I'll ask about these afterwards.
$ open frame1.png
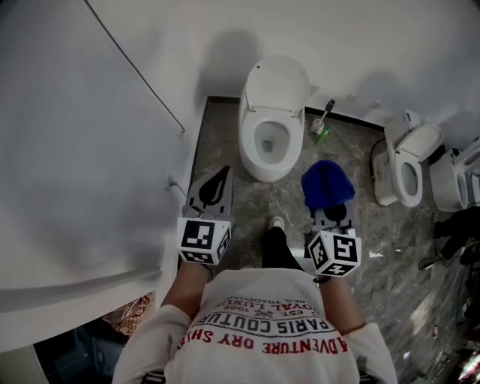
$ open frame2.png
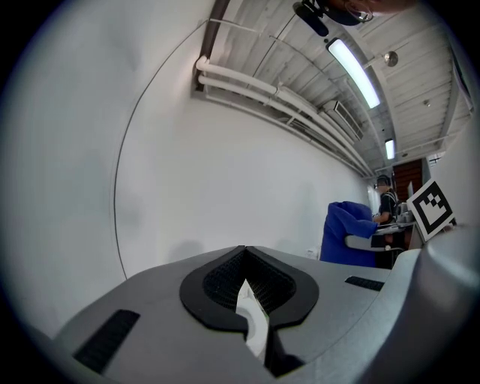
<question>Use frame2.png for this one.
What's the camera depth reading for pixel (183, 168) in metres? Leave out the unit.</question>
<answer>1.1</answer>
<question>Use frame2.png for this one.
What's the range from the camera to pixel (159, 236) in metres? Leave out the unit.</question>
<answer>0.9</answer>
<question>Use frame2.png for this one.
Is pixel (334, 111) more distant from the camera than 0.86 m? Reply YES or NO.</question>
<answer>YES</answer>
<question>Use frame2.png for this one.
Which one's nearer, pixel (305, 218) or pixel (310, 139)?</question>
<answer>pixel (305, 218)</answer>
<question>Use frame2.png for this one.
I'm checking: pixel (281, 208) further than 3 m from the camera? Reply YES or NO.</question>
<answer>NO</answer>
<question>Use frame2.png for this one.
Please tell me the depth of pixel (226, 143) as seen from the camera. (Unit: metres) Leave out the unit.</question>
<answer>1.3</answer>
